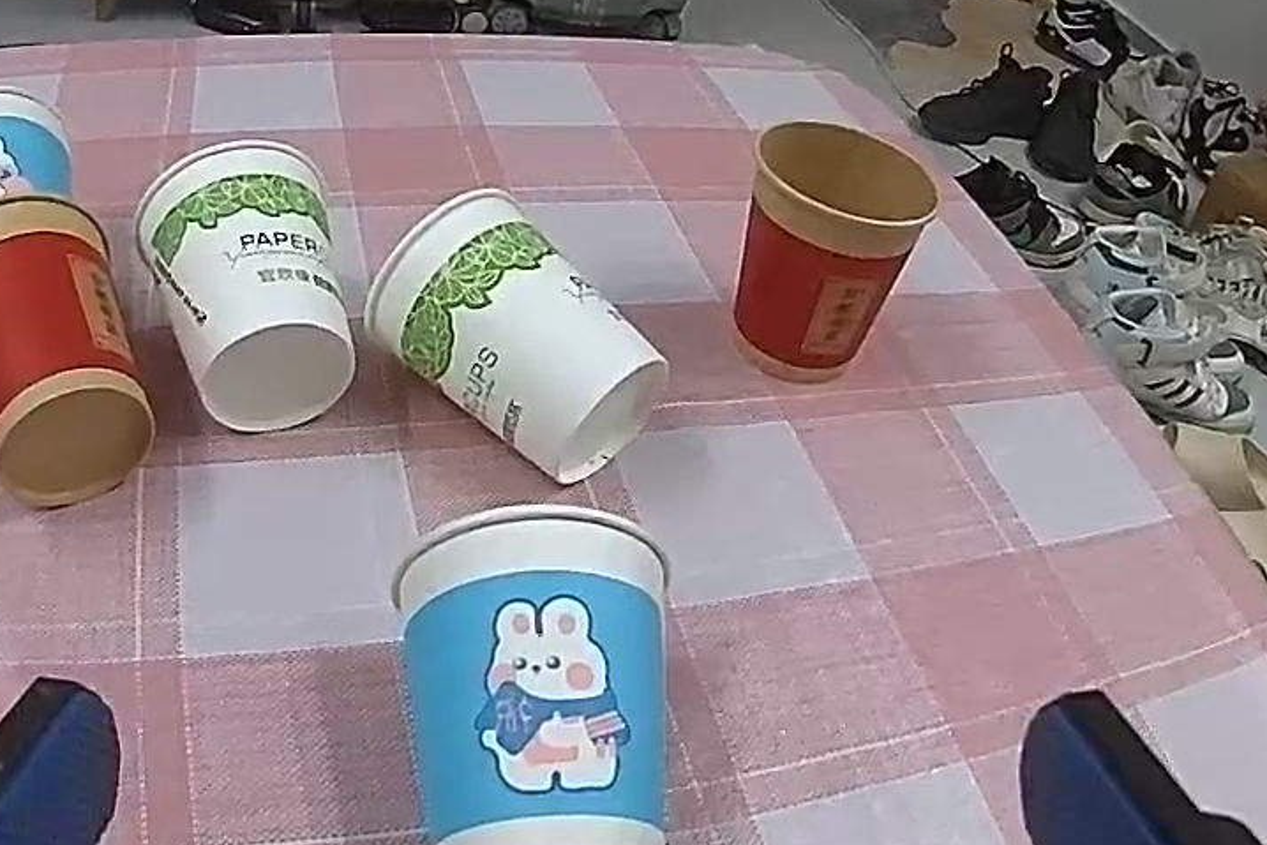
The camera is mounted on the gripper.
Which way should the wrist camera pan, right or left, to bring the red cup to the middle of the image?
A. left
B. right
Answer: B.
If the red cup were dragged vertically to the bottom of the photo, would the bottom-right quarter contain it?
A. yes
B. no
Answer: A.
